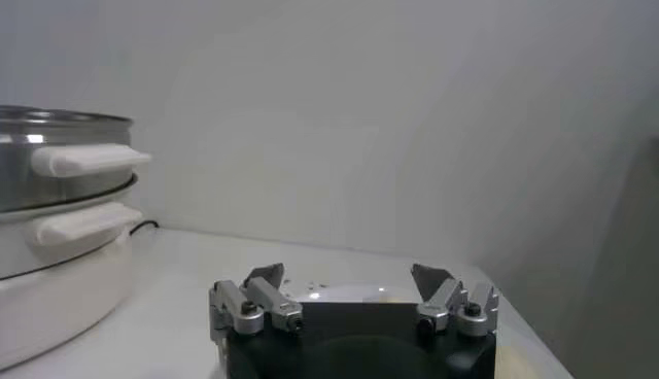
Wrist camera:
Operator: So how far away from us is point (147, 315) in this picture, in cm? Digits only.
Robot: 39.8
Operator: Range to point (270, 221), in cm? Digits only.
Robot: 64.6
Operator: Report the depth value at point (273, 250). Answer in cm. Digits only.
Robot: 61.2
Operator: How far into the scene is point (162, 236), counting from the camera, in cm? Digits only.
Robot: 62.6
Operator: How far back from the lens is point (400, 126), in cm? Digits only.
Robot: 58.6
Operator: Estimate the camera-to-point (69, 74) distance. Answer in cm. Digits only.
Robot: 62.3
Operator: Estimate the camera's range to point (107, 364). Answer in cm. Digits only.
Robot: 32.1
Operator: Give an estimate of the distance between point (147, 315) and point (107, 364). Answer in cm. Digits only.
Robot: 7.9
